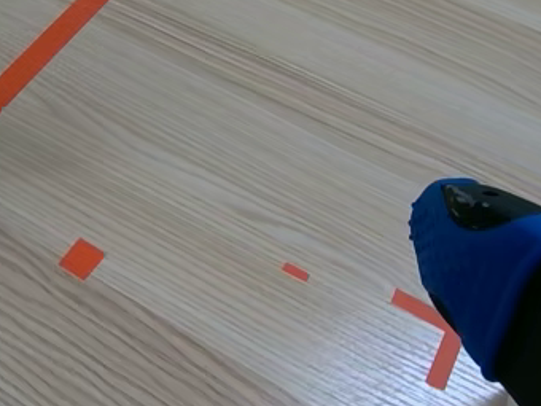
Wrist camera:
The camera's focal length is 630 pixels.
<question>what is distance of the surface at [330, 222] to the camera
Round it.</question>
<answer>I'd estimate 37 centimetres.</answer>
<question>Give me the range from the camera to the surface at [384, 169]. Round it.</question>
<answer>Depth: 40 centimetres.</answer>
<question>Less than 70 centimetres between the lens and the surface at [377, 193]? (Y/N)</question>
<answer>Y.</answer>
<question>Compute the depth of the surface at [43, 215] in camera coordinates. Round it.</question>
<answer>The surface at [43, 215] sits about 35 centimetres away.</answer>
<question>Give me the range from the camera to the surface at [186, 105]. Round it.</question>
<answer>Roughly 40 centimetres from the viewpoint.</answer>
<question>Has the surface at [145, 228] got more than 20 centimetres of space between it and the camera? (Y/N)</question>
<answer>Y.</answer>
